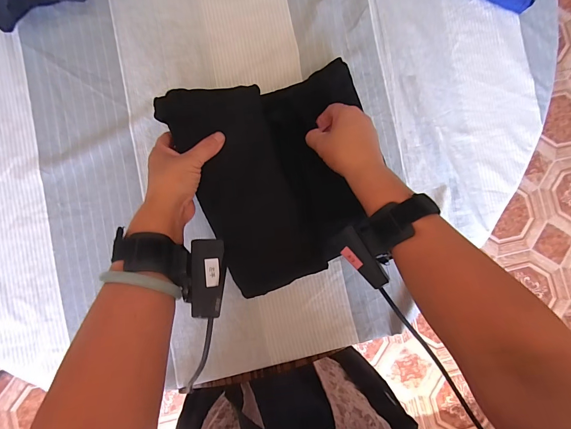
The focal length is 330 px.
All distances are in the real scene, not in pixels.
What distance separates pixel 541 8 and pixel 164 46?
1.831 ft

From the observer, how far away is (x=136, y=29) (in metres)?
0.416

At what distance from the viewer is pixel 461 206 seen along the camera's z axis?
456 mm

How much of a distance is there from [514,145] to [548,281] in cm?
110.0

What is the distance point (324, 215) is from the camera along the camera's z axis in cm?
38.4

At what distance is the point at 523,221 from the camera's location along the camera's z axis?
1.332 m

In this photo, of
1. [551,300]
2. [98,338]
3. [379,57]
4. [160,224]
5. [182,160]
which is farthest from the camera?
[551,300]

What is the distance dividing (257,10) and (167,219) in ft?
1.058

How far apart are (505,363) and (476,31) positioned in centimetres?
46.7

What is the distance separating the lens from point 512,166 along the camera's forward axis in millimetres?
486

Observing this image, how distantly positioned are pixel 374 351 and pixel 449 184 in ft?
2.930

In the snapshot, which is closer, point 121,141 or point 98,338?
point 98,338

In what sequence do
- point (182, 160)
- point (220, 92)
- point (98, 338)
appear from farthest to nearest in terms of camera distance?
point (220, 92), point (182, 160), point (98, 338)

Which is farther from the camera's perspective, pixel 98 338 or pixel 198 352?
pixel 198 352

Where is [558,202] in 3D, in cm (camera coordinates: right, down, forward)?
(107.7, -4.6, 135.6)

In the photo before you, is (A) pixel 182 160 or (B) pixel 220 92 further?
(B) pixel 220 92

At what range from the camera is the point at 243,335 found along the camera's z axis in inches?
16.27

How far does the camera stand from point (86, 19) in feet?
1.340

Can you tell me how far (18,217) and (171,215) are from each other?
0.753ft

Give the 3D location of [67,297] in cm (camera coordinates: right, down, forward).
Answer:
(-26.4, 10.1, 38.2)

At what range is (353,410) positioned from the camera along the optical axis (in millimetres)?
373

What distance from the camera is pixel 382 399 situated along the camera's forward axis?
0.446 meters

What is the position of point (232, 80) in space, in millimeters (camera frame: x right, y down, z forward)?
(-71, -177, 429)
